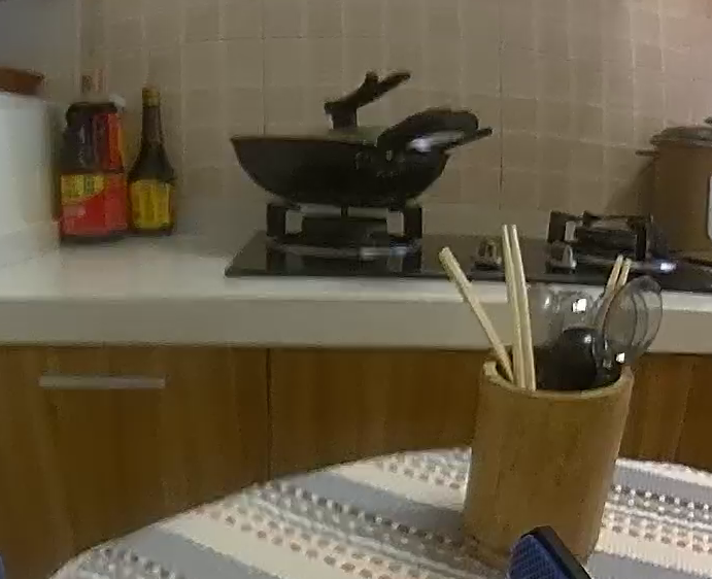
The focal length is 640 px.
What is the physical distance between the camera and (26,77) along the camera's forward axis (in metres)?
0.99

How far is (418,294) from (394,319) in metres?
0.04

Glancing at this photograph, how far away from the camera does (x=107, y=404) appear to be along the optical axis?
2.086 feet

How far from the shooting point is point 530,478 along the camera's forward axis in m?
0.35

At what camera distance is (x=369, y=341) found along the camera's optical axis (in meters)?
0.63

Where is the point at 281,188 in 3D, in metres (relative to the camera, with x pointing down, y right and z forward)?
(-0.139, -0.099, 0.858)

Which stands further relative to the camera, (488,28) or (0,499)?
(488,28)

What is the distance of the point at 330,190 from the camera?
83.8 cm

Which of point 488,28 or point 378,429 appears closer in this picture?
point 378,429

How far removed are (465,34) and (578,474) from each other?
1.01 m

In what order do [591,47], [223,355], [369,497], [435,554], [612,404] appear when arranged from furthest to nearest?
[591,47]
[223,355]
[369,497]
[435,554]
[612,404]

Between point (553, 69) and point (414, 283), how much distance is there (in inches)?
28.81

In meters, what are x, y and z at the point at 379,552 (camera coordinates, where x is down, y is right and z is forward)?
(0.167, 0.019, 0.383)

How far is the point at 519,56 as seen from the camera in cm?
116.9

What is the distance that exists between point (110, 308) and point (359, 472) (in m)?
0.31

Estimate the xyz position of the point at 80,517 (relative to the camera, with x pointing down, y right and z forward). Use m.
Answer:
(0.268, -0.322, 0.665)

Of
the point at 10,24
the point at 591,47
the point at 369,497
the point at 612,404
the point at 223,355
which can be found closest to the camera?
the point at 612,404

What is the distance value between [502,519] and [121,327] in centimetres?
42.6

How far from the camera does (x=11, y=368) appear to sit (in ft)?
2.02

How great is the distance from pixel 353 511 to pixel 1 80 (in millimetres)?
954

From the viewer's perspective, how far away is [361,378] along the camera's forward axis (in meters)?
0.65

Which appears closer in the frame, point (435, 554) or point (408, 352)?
point (435, 554)

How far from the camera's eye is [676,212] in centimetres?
106.1
